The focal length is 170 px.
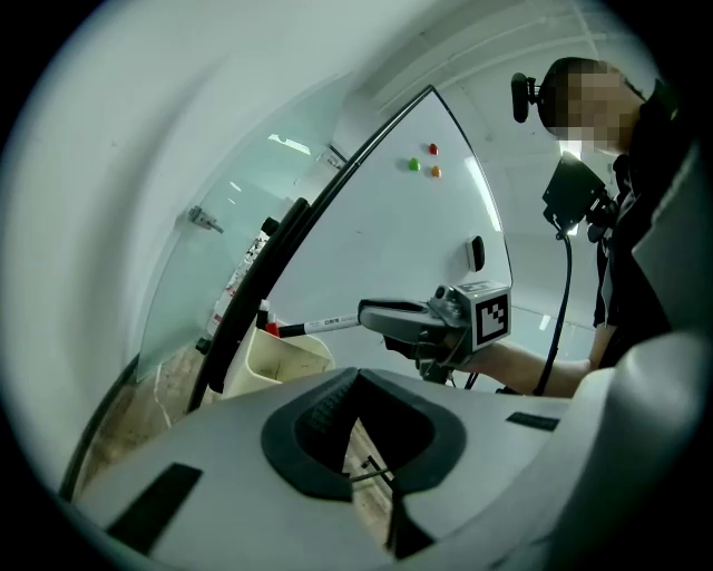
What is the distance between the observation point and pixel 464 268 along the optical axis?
1.526 feet

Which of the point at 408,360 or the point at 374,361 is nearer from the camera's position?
the point at 374,361

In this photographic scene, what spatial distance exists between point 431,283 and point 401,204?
0.666 ft

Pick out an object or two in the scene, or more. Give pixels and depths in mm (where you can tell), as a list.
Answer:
- holder (286, 355): 196 mm
- marker (322, 326)

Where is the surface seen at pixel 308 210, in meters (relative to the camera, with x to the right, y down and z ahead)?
(-0.067, -0.104, 0.219)

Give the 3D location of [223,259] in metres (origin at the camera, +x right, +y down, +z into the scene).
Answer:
(-0.909, -0.174, 0.972)

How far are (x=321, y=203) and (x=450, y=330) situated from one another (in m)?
0.240

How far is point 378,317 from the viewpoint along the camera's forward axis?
0.625 ft

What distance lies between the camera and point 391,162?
0.906ft

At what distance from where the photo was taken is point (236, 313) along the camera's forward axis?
0.195 m

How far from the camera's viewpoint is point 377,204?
27.9cm

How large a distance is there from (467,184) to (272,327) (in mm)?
613

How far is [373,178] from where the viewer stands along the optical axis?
10.48 inches

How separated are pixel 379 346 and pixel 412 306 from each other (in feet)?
0.481

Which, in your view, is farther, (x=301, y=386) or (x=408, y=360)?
(x=408, y=360)

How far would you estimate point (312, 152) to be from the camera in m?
1.348

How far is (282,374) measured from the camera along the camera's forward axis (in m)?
0.197

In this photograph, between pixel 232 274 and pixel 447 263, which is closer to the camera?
pixel 447 263
